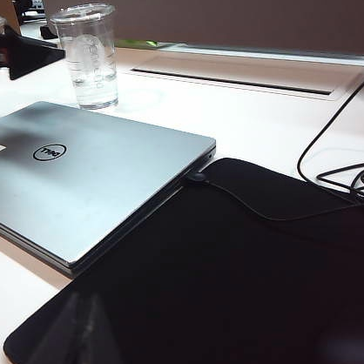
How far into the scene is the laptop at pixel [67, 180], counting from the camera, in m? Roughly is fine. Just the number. 0.41
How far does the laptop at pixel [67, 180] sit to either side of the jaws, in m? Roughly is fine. left by 0.06
